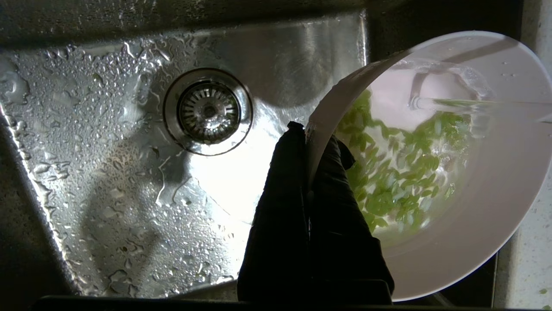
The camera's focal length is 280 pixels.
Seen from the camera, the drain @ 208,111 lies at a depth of 0.36 m.
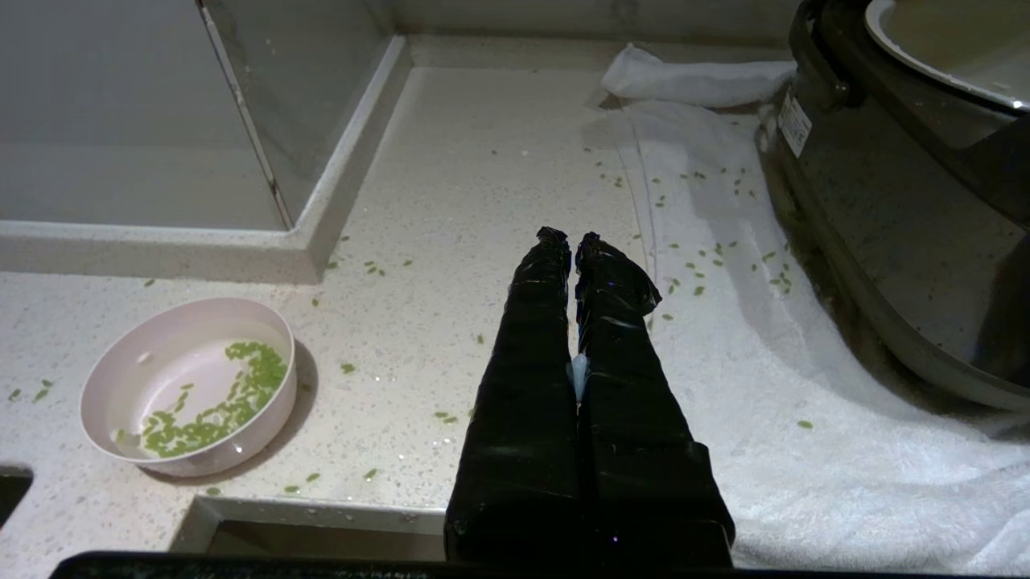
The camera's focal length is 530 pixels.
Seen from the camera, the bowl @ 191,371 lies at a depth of 0.35 m.
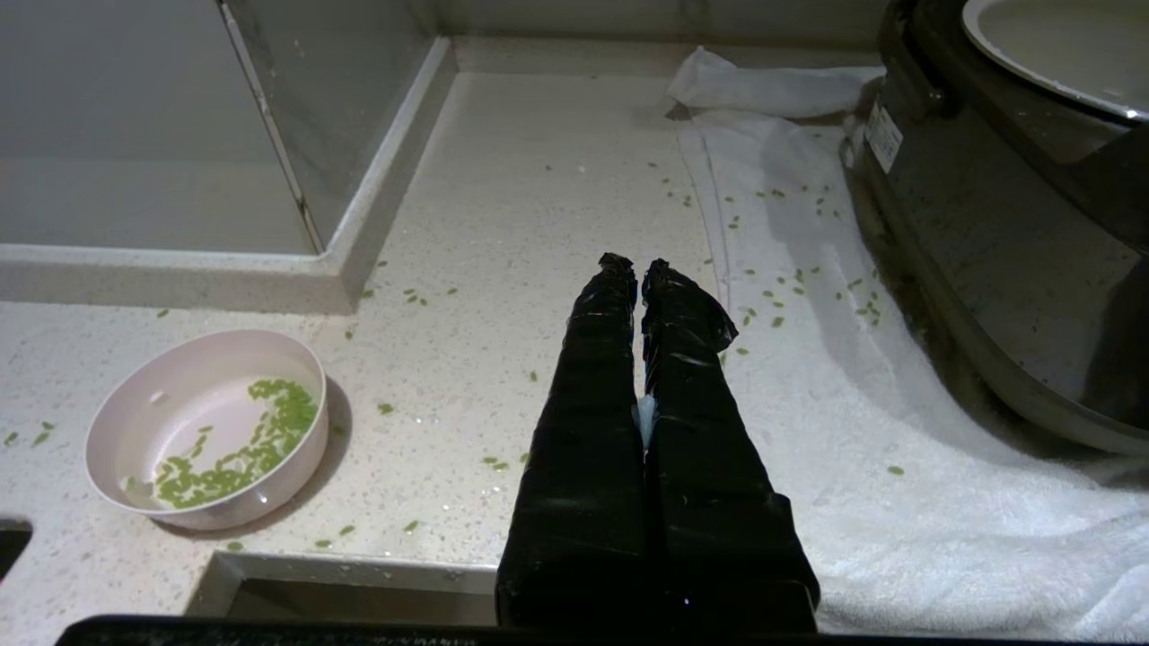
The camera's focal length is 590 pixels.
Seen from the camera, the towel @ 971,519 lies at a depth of 0.33 m.
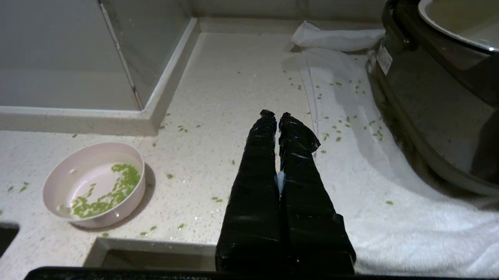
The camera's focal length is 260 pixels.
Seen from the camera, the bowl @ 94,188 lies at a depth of 0.34 m.
